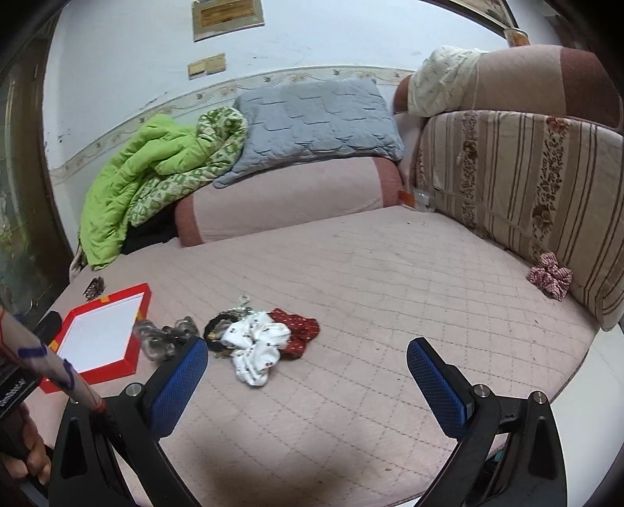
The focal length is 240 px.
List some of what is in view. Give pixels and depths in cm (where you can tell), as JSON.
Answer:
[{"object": "striped cushion", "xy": [519, 187]}, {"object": "white floor", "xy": [588, 403]}, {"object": "white dotted scrunchie", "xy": [256, 347], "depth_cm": 24.4}, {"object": "grey sheer scrunchie", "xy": [162, 338], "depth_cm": 26.3}, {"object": "red checked scrunchie", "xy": [550, 275]}]

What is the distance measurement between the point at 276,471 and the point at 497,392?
0.794 feet

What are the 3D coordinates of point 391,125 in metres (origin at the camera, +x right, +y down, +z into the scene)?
(0.306, -0.529, 0.726)

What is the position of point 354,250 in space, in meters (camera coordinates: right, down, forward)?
(0.101, -0.043, 0.520)

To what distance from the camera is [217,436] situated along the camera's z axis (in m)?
0.191

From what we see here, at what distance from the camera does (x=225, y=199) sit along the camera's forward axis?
71.4cm

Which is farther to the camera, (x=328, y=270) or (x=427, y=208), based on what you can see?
(x=427, y=208)

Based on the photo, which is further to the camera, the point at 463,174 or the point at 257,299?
the point at 463,174

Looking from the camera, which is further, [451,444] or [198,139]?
[198,139]

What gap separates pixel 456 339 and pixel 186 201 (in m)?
0.823

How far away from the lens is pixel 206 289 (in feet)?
1.519

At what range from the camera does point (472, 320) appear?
27.7 cm

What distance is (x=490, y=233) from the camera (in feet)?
1.529

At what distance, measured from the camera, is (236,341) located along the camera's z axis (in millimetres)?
259

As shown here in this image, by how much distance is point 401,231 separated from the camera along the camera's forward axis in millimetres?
567

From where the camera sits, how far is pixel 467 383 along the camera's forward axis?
2.57 inches

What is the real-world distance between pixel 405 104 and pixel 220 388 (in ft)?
3.423

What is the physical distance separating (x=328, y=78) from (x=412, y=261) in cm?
87.4
